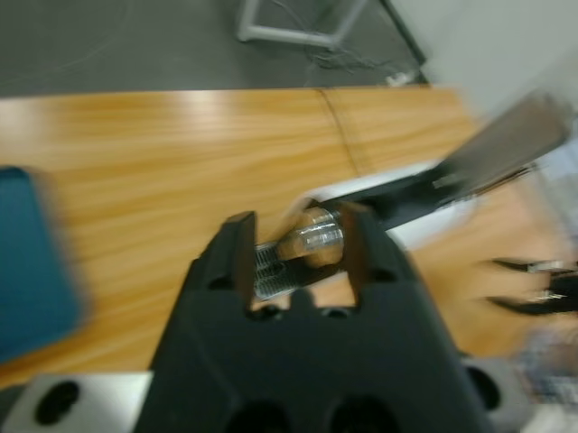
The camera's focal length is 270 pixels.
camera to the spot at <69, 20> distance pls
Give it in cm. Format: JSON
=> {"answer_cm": 119.0}
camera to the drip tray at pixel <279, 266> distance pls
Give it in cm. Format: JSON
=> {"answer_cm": 41.8}
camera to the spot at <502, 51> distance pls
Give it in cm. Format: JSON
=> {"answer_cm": 177.4}
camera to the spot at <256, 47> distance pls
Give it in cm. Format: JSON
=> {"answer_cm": 162.1}
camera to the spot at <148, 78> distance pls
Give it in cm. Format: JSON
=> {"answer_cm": 126.4}
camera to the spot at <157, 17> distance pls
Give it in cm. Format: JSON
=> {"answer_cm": 139.4}
